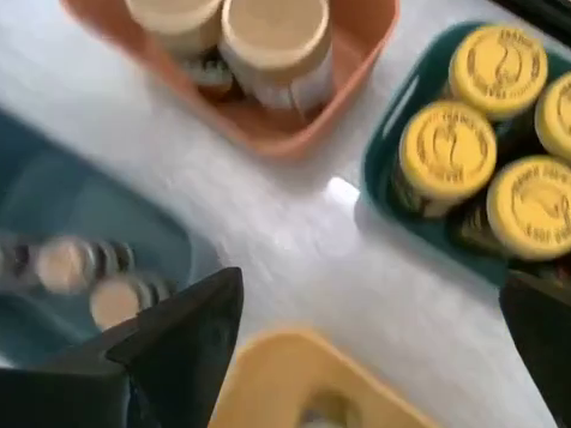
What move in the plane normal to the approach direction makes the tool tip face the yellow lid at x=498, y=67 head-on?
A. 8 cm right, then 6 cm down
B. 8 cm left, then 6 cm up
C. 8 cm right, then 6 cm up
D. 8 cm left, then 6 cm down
C
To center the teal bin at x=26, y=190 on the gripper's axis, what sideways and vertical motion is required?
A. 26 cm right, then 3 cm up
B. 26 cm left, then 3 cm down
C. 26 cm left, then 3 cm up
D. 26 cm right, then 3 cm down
B
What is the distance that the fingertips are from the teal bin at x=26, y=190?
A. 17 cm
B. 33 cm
B
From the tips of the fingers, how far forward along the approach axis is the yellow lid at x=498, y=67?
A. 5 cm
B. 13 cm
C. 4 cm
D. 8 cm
B
